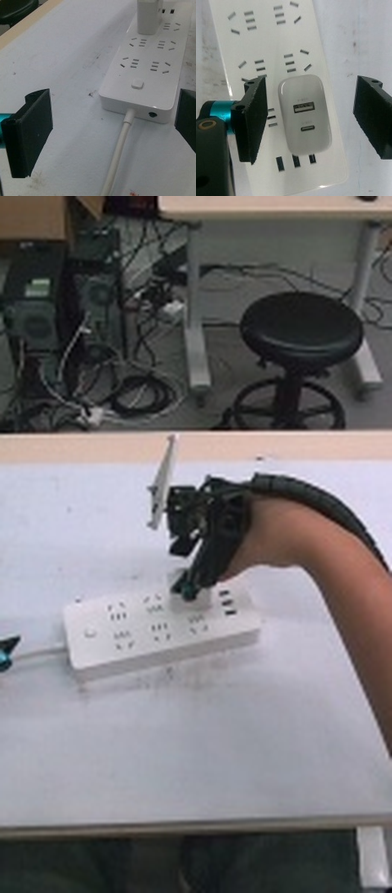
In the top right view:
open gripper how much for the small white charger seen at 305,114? 0.038 meters
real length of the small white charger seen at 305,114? 0.067 meters
